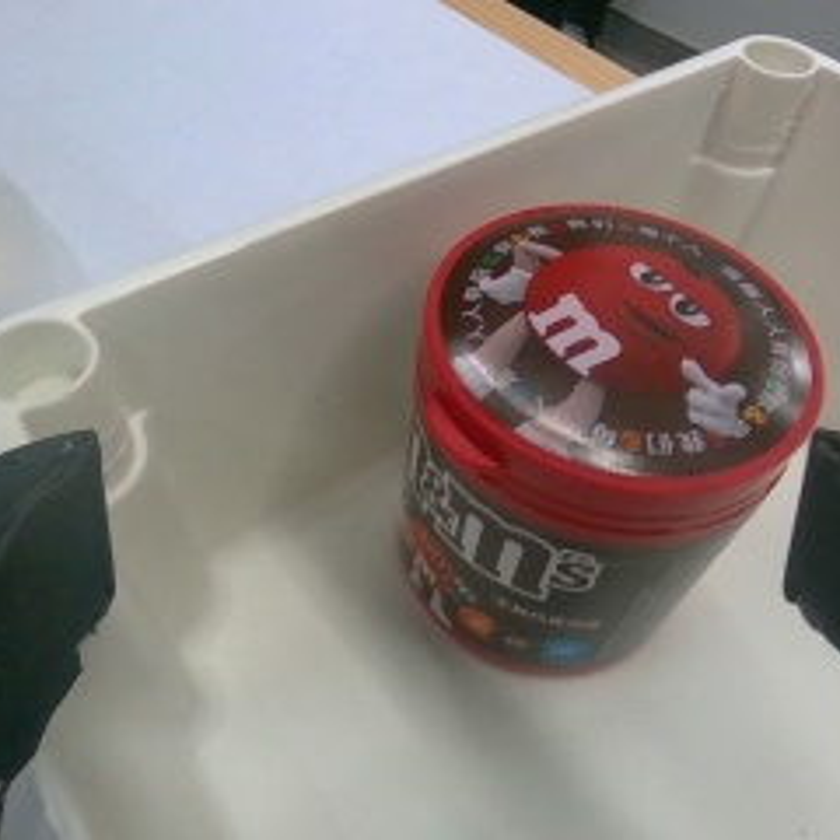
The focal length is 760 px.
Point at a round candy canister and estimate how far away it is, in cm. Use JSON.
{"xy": [617, 372], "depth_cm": 11.4}
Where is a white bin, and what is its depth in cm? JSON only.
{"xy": [278, 712], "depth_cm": 15.5}
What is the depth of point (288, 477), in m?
0.174
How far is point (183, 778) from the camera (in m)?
0.145
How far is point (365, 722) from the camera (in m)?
0.155
